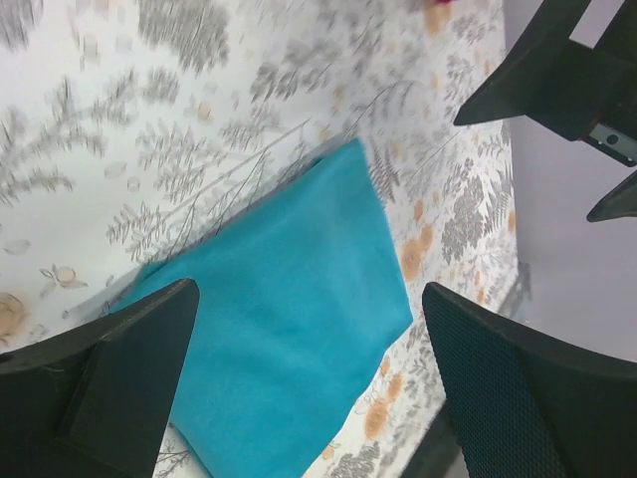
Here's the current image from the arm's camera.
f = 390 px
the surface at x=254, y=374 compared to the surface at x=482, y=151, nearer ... The surface at x=254, y=374.
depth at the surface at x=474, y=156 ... 21.2 in.
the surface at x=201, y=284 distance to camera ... 8.5 in.
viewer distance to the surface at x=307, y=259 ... 10.7 in.
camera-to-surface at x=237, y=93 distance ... 9.6 in.
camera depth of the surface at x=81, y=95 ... 7.1 in.
